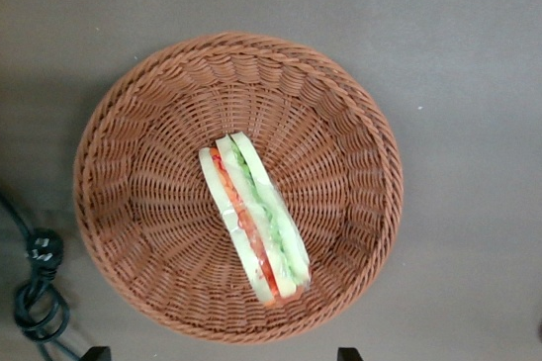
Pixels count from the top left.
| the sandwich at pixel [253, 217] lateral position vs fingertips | right by 0.01 m |
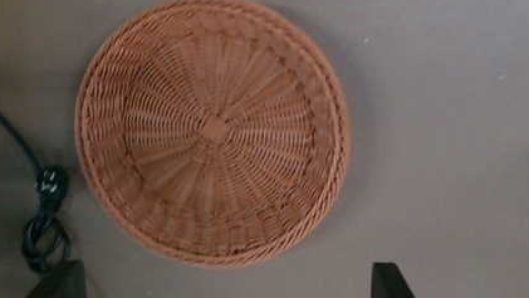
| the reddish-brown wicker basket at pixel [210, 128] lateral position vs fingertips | left by 0.05 m |
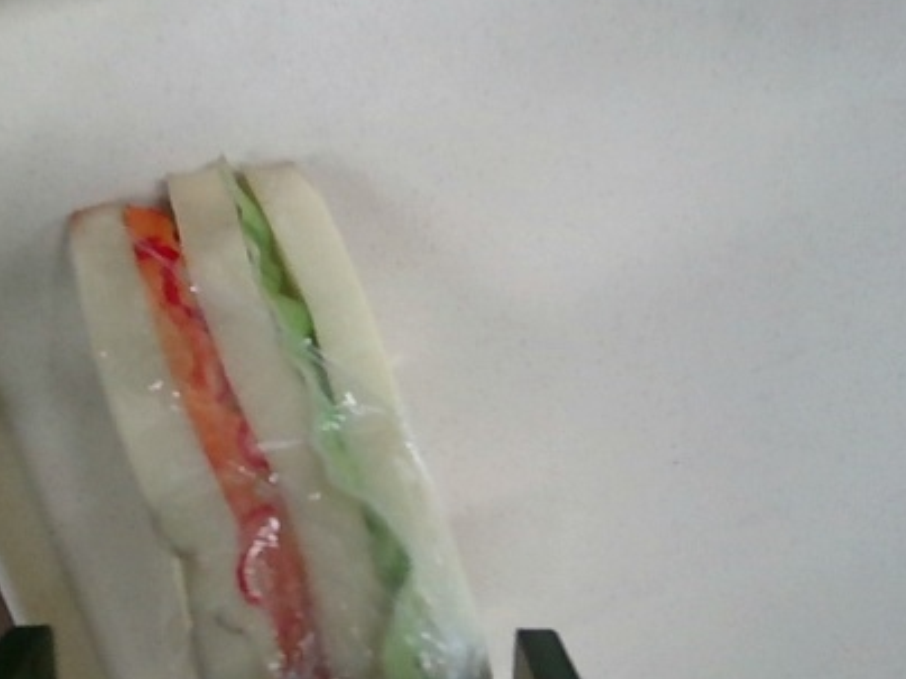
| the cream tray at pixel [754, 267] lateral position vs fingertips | right by 0.11 m |
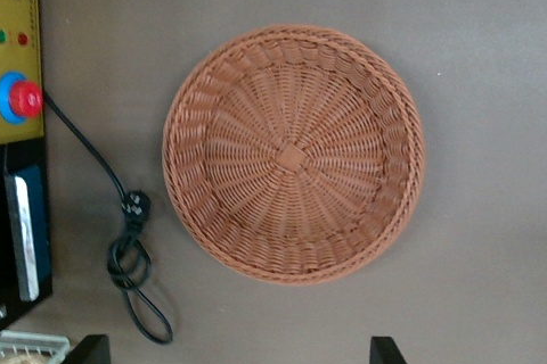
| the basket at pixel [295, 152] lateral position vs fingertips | right by 0.04 m |
